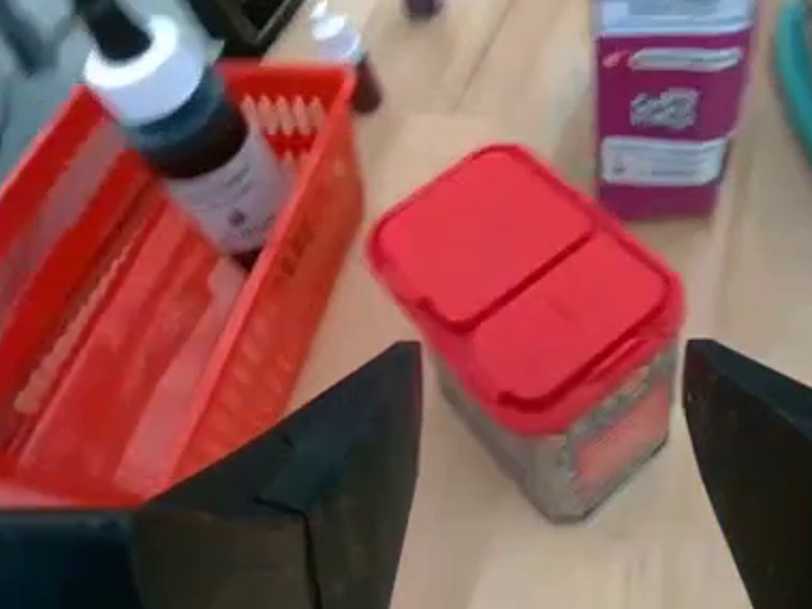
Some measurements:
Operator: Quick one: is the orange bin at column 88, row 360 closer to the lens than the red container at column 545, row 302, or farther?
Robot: farther
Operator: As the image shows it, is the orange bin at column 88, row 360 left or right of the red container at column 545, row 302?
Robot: left
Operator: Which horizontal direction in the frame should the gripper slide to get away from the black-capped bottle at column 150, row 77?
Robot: right
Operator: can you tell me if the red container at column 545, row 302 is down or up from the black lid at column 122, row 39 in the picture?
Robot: down
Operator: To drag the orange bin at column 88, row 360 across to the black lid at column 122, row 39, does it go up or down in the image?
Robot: up
